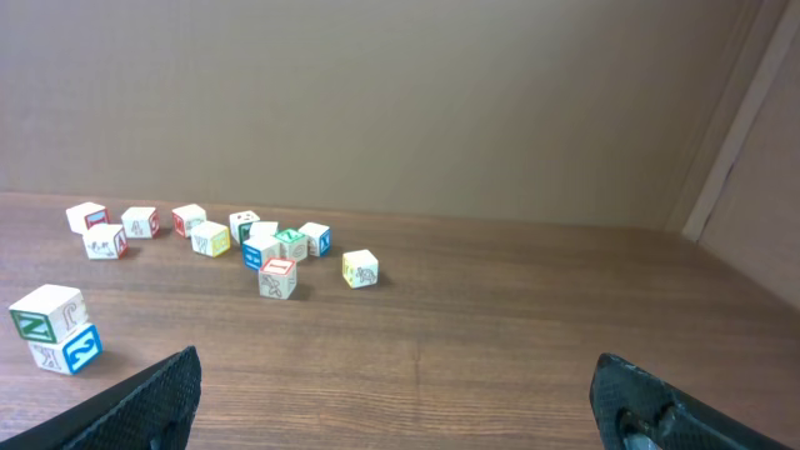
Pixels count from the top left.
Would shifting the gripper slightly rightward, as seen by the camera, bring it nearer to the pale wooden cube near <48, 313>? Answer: No.
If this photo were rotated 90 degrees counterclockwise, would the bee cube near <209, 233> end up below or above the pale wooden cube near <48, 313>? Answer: Above.
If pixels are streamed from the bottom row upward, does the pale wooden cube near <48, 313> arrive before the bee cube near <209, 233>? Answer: Yes.
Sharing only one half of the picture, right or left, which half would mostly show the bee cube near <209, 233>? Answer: Left.
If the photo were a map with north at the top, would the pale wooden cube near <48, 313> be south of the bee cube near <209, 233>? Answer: Yes.
